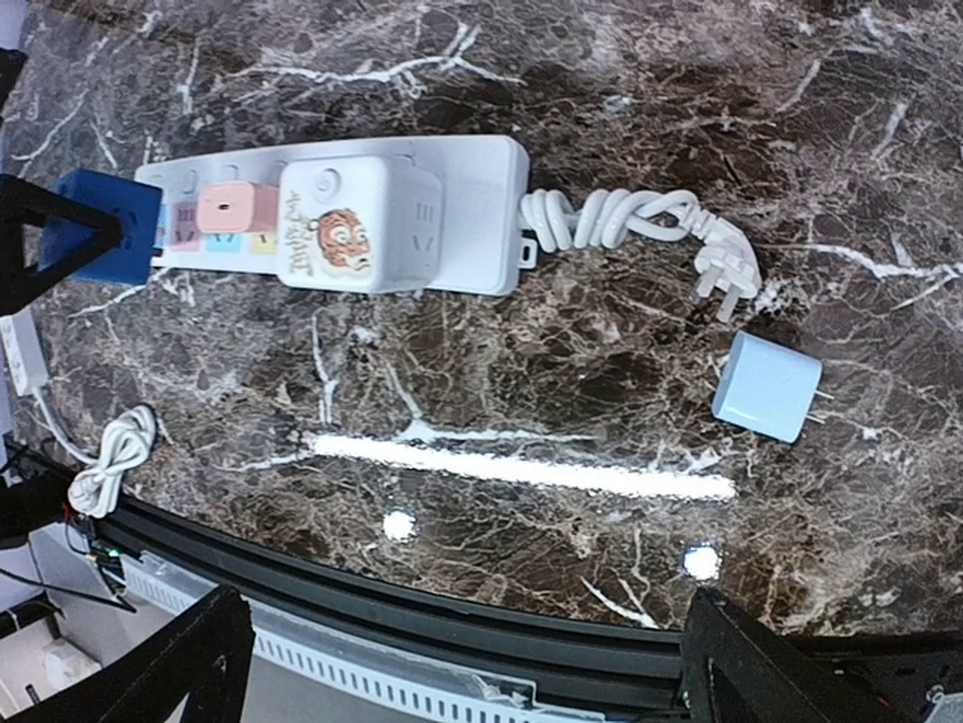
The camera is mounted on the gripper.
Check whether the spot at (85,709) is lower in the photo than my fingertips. Yes.
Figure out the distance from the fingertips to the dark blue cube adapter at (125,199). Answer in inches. 11.1 inches.
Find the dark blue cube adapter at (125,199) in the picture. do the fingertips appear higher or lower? Lower.
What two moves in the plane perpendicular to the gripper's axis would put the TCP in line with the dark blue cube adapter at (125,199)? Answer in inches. 7.7 inches left, 2.7 inches up.
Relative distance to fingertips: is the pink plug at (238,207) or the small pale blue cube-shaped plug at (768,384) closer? The small pale blue cube-shaped plug.
